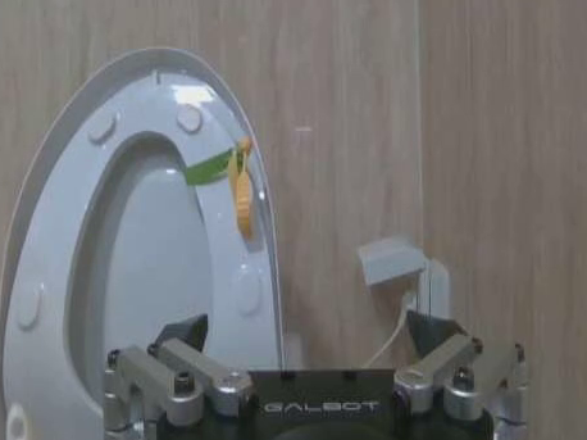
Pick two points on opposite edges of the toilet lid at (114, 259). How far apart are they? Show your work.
Physical span: about 38.2 cm
Edge pixels: (4, 264), (276, 254)
Span in pixels = sqrt((276 - 4)^2 + (264 - 254)^2) = 272 px
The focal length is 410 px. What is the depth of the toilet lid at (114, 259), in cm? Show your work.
Depth = focal length * physical span / span in pixels = 410 * 38.2 / 272 = 57.6 cm
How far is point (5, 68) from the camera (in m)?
0.884
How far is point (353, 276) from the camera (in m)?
0.885
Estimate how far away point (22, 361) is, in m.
0.538
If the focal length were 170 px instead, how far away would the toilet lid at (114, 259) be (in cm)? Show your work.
Depth = focal length * physical span / span in pixels = 170 * 38.2 / 272 = 23.9 cm
